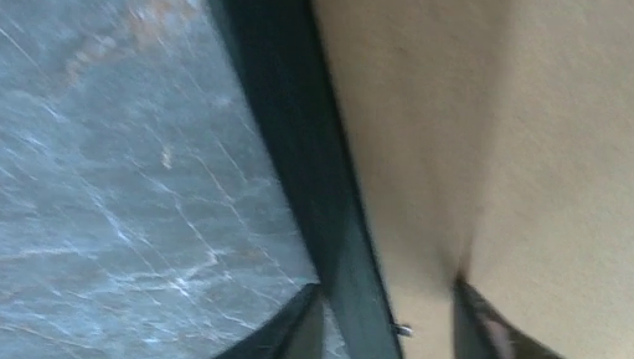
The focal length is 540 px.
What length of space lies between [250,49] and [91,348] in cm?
14.9

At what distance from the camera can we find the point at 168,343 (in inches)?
7.94

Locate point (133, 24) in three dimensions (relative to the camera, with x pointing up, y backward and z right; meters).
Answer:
(0.030, -0.114, -0.035)

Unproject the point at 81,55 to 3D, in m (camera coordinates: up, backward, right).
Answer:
(0.025, -0.121, -0.048)

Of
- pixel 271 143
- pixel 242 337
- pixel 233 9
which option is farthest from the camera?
pixel 242 337

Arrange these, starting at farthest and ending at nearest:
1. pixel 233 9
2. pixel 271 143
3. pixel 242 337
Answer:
pixel 242 337 > pixel 271 143 > pixel 233 9

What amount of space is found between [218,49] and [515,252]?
0.288 ft

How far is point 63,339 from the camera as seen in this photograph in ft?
0.678

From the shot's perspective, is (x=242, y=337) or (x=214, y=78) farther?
(x=242, y=337)

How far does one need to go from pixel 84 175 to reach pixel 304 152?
0.059m

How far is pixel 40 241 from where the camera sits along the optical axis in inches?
6.54

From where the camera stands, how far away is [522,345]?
0.293 ft

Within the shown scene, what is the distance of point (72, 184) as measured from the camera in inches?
5.84

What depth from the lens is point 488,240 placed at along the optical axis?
0.442 feet

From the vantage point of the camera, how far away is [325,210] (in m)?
0.138

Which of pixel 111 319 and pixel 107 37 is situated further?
pixel 111 319

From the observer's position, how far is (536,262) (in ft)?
0.449

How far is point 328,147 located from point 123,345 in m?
0.131

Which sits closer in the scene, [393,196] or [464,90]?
[464,90]

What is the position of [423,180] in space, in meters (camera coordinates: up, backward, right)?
(0.000, -0.125, 0.025)

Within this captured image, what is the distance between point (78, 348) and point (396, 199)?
146mm

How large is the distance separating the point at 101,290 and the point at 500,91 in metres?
0.141

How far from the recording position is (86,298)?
18.5 cm
